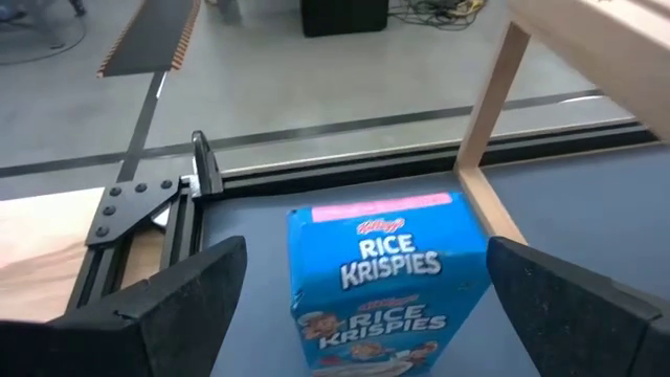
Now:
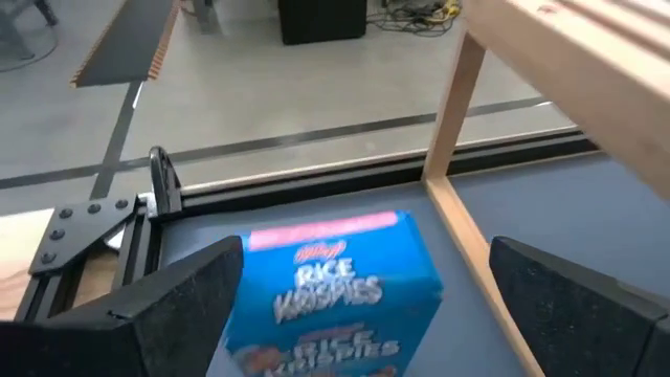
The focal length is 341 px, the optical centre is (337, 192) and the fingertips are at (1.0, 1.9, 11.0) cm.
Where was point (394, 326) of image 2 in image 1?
[444, 301]
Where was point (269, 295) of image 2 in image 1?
[335, 264]
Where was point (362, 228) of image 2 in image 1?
[420, 206]
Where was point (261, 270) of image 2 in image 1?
[326, 242]
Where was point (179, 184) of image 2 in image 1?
[217, 168]
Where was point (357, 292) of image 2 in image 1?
[417, 266]
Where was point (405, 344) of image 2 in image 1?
[451, 319]
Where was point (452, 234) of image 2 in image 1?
[485, 222]
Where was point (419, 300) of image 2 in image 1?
[475, 274]
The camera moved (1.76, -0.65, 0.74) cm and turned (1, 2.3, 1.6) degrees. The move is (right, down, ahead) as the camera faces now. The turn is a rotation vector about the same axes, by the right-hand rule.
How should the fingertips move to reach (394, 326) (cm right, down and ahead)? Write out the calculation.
Match in image 1: (444, 301)
Lens distortion: small
With the camera's turn undone = (444, 301) rotated by (-1, -2.3, -1.6) degrees = (433, 303)
Shift in x = 433 - 394 = 39 px
Pixels from centre = 433 - 337 = 96 px
Depth = (focal length * move right - pixels from centre * move ahead) / shift = (341 * 1.76 - 96 * 0.74) / 39 = (600.16 - 71.04) / 39 = 529.12 / 39 = 13.6 cm
Right of the camera = (x - centre x) * depth / focal length = (394 - 337) * 13.6 / 341 = 2.3 cm
Down from the camera = (y - centre y) * depth / focal length = (326 - 192) * 13.6 / 341 = 5.3 cm
From the fingertips = (right, down, depth) - fingertips = (2.3, 5.3, 13.6) - (1.0, 1.9, 11.0) = (1.3, 3.4, 2.6) cm
Is that point where the fingertips would close? no
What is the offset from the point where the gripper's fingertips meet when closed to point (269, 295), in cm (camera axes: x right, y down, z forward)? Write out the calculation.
Match in image 1: (335, 264)
Lens distortion: small
With the camera's turn undone = (335, 264) rotated by (-1, -2.3, -1.6) degrees = (323, 271)
Shift in x = 323 - 269 = 54 px
Pixels from centre = 323 - 337 = -14 px
Depth = (focal length * move right - pixels from centre * move ahead) / shift = (341 * 1.76 - (-14) * 0.74) / 54 = (600.16 - (-10.36)) / 54 = 610.52 / 54 = 11.3 cm
Right of the camera = (x - centre x) * depth / focal length = (269 - 337) * 11.3 / 341 = -2.3 cm
Down from the camera = (y - centre y) * depth / focal length = (295 - 192) * 11.3 / 341 = 3.4 cm
From the fingertips = (right, down, depth) - fingertips = (-2.3, 3.4, 11.3) - (1.0, 1.9, 11.0) = (-3.3, 1.5, 0.3) cm
Is that point where the fingertips would close? maybe
